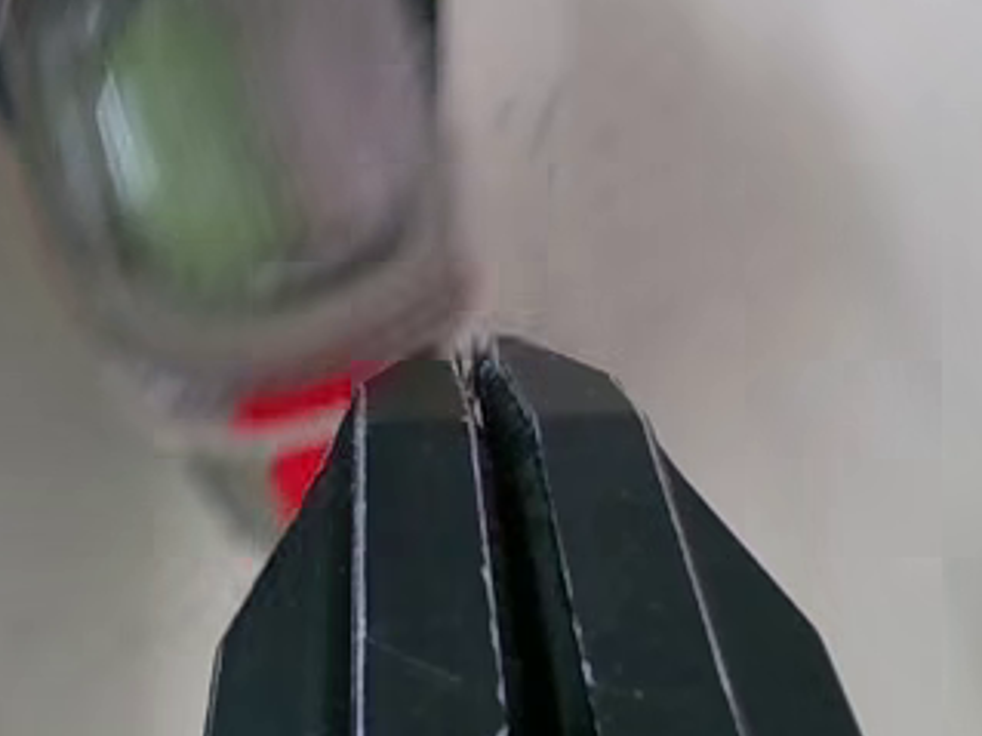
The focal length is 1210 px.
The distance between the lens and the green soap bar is 12.8 centimetres.
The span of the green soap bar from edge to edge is 1.6 centimetres.
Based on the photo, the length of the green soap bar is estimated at 3.3 centimetres.
